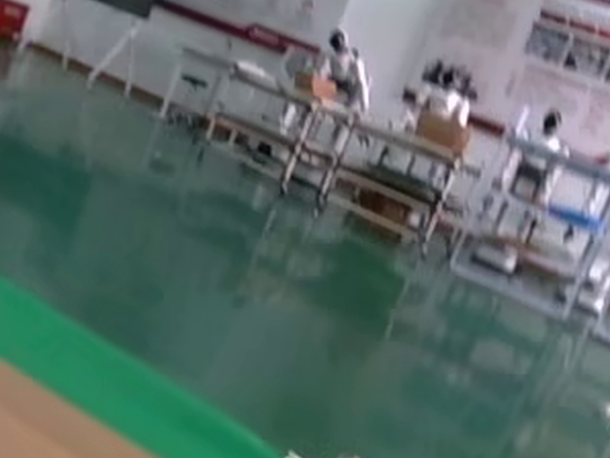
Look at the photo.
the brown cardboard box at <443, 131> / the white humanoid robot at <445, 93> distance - 78.6 cm.
